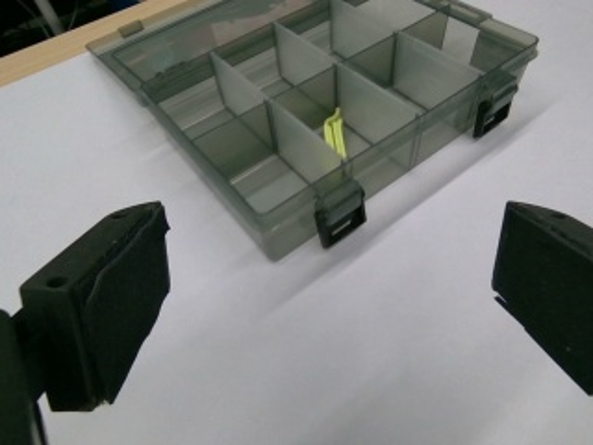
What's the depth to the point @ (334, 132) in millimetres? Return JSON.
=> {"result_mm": 243}
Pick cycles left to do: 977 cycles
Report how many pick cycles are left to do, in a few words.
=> 977 cycles left
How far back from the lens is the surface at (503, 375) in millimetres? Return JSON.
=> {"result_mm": 160}
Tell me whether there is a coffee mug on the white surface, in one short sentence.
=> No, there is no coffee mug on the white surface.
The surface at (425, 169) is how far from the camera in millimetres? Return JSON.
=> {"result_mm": 229}
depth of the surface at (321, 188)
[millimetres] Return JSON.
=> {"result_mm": 179}
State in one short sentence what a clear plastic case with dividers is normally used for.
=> It is normally used for sorting and storing small items.
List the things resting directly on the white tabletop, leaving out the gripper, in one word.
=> Organizer
